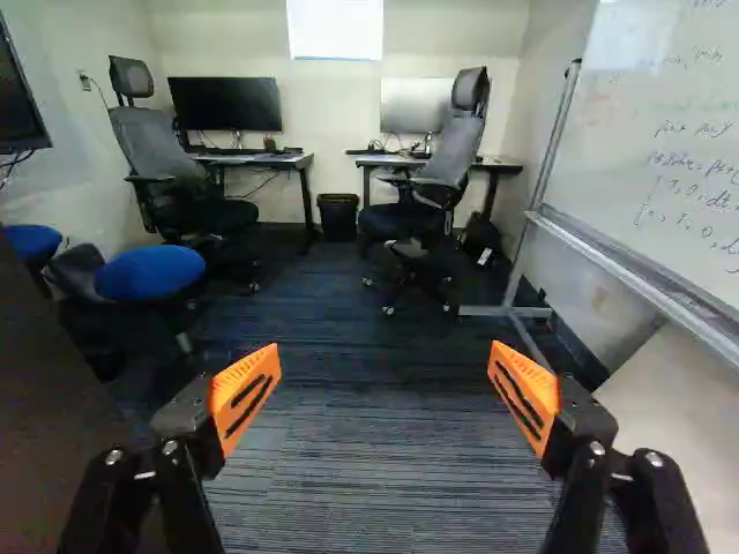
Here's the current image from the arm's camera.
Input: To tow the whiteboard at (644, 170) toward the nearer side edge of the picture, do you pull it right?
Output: yes
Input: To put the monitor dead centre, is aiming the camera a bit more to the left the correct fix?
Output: yes
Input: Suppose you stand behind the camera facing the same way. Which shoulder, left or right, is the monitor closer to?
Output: left
